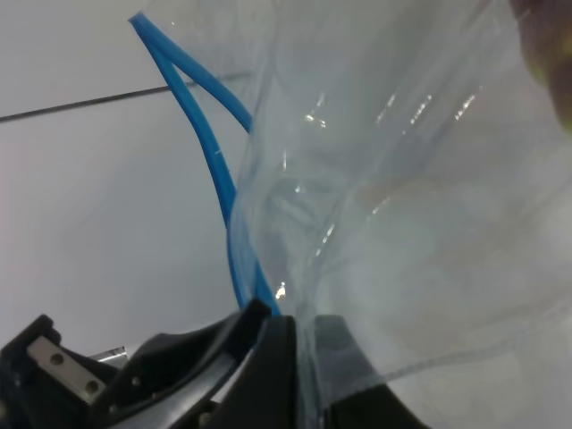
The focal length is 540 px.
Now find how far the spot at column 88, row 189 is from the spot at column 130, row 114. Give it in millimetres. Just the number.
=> 128
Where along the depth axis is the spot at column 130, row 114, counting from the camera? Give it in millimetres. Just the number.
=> 785
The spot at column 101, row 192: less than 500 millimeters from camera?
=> no
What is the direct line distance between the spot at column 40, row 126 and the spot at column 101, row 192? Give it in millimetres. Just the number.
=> 122
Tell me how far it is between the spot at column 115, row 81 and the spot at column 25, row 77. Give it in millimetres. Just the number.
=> 117
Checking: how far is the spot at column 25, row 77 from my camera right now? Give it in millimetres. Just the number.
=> 740
